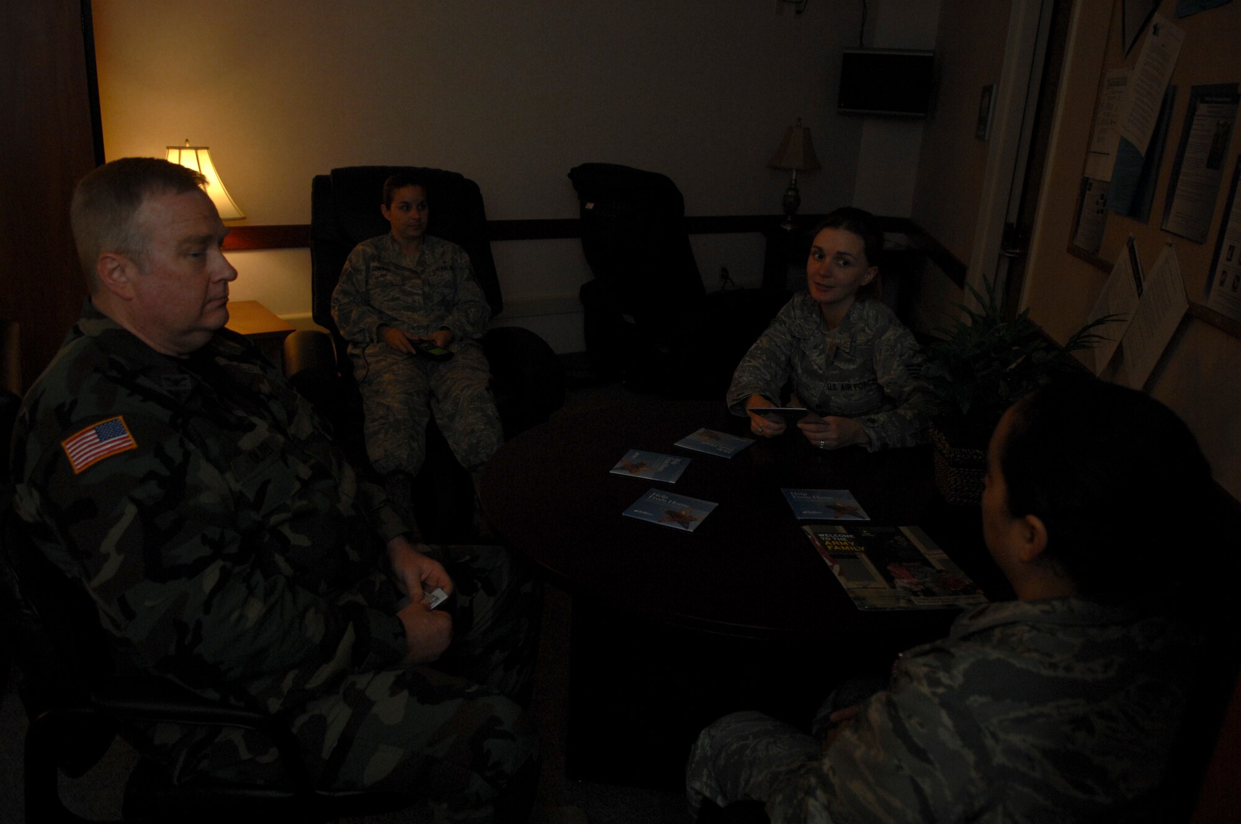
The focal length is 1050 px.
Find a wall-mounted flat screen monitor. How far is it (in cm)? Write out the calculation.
Pixel: (886, 82)
Edge pixels: (840, 82), (933, 82)
Size in the image = 933 - 840 = 93 px
Real size ≈ 38.4 cm
Depth = focal length · real size / size in the image = 1050 · 38.4 / 93 = 433.5 cm
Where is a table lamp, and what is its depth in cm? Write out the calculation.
Pixel: (794, 162)
Edge pixels: (787, 229), (799, 118)
Size in the image = √((799 - 787)² + (229 - 118)²) = 112 px
Real size ≈ 46.5 cm
Depth = focal length · real size / size in the image = 1050 · 46.5 / 112 = 435.9 cm
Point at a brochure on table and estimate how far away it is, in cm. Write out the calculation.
Pixel: (892, 567)
Edge pixels: (801, 528), (985, 599)
Size in the image = √((985 - 801)² + (599 - 528)²) = 197 px
Real size ≈ 34.3 cm
Depth = focal length · real size / size in the image = 1050 · 34.3 / 197 = 182.8 cm
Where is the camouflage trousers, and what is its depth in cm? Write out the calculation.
Pixel: (423, 398)
Edge pixels: (362, 394), (499, 419)
Size in the image = √((499 - 362)² + (419 - 394)²) = 139 px
Real size ≈ 37.8 cm
Depth = focal length · real size / size in the image = 1050 · 37.8 / 139 = 285.5 cm
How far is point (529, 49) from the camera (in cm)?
386.1
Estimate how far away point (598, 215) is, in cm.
373.3
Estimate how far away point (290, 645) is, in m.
1.68
